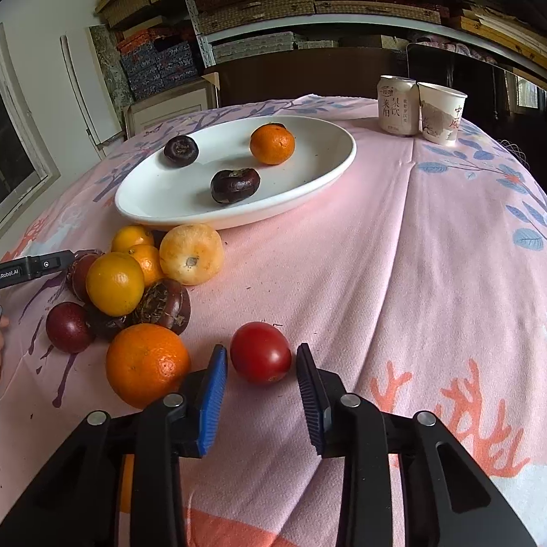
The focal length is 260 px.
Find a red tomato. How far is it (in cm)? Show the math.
Pixel: (260, 351)
Edge pixels: (248, 323), (272, 383)
Span in pixels = √((272 − 248)² + (383 − 323)²) = 65 px
True span ≈ 2.9 cm
Distance = focal length × true span / span in pixels = 260 × 2.9 / 65 = 11.6 cm
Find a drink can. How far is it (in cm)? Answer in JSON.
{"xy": [396, 104], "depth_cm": 25.4}
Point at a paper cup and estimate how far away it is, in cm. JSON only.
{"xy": [441, 112], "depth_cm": 21.8}
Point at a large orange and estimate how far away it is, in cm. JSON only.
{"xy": [147, 364], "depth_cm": 10.4}
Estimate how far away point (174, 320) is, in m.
0.140
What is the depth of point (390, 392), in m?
0.104
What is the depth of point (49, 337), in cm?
13.7
